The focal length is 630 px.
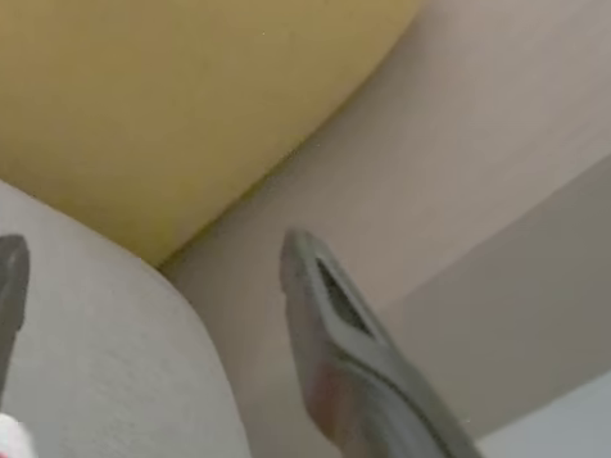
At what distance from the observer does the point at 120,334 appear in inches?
14.49

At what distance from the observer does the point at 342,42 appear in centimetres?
46.3

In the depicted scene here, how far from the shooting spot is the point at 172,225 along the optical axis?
0.535 meters

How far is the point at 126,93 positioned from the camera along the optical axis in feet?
1.428

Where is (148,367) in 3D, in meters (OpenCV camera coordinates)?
(-0.092, 0.083, 0.371)

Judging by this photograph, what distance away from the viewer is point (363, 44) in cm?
47.0

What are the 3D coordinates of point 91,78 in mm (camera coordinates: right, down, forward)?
(-148, -106, 422)

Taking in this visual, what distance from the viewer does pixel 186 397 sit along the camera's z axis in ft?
1.257

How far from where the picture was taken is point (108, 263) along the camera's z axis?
1.375 ft

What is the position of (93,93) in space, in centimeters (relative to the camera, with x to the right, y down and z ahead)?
(-14.9, -9.7, 42.9)

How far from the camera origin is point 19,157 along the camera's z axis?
0.449 metres

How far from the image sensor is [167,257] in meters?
0.564

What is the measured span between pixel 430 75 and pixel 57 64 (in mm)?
303
